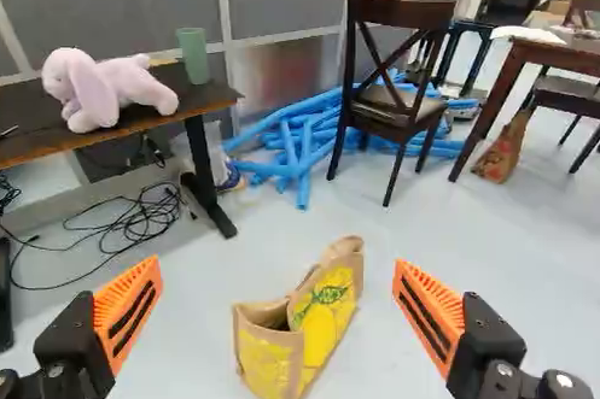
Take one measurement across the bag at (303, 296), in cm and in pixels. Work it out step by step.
Real size: about 53.0 cm
Opposite edges: (247, 385), (340, 239)
Size in pixels = sqrt((340 - 247)^2 + (385 - 239)^2) = 173 px
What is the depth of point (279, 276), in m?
1.200
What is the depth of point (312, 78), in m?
1.950
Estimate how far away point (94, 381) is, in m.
0.114
